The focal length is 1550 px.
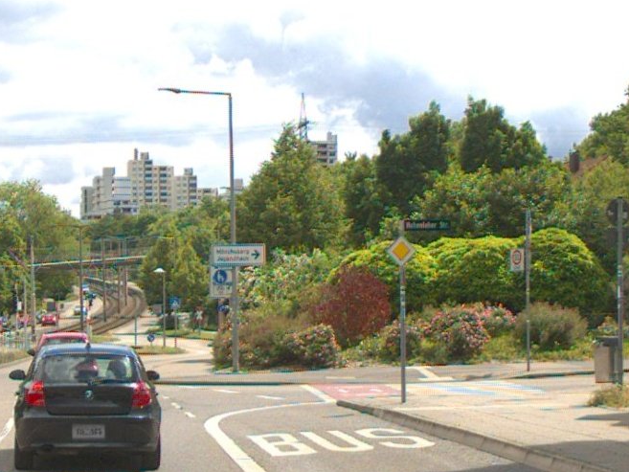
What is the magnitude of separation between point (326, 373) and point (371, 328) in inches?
287

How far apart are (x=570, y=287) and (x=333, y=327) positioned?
13715mm

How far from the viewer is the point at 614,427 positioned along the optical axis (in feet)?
63.3

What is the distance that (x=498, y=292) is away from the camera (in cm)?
5692

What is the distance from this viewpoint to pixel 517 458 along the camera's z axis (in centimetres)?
1738

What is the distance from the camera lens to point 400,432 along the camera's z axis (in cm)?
2231

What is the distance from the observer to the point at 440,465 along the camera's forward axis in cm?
1697

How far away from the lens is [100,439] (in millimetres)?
16708

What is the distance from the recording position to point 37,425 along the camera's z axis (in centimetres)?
1668

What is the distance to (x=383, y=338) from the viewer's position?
156 ft

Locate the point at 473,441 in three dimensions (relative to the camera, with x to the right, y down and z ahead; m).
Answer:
(2.01, 2.49, 19.71)

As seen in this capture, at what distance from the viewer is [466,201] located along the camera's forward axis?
6755 centimetres

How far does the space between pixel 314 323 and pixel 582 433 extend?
27.5 m

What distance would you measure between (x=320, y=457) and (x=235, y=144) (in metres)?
28.2

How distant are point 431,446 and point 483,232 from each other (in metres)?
47.9

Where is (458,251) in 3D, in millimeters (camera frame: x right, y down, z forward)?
(5237, 569, 57730)

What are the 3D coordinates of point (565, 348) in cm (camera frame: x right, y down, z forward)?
(734, 317, 4617)

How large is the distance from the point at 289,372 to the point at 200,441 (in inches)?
839
